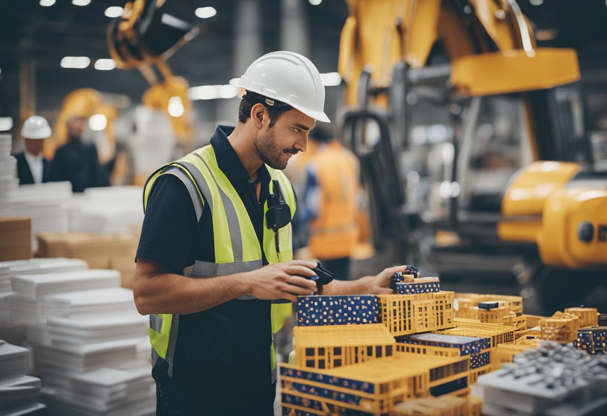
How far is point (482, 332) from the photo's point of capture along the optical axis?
245 centimetres

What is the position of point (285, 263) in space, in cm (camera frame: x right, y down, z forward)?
(-6, 20, 214)

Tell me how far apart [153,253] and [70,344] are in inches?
76.3

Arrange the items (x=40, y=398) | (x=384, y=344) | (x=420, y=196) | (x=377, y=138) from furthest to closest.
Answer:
(x=420, y=196) → (x=377, y=138) → (x=40, y=398) → (x=384, y=344)

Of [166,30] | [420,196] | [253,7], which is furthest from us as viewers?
[253,7]

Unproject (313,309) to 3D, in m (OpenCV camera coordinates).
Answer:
(0.04, 0.38, 2.20)

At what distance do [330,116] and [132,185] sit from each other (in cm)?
980

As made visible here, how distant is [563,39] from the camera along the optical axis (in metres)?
9.66

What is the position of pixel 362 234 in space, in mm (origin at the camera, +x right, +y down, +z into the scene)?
(1184, 539, 11984)

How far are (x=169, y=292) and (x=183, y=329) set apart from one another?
0.28 metres

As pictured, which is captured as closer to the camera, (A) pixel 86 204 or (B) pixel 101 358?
(B) pixel 101 358

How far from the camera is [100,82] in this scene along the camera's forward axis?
32.8 meters

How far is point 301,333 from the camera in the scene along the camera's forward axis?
83.4 inches

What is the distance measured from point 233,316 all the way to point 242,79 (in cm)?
98

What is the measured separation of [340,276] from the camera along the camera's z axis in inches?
320

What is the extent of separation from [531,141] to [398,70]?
179 cm

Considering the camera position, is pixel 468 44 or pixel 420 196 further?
pixel 420 196

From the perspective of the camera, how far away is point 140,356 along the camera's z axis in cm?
393

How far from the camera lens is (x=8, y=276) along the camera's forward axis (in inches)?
153

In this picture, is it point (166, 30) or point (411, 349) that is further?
point (166, 30)

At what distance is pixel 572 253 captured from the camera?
484 centimetres

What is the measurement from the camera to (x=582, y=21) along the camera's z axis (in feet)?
38.0

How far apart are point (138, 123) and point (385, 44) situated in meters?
6.13
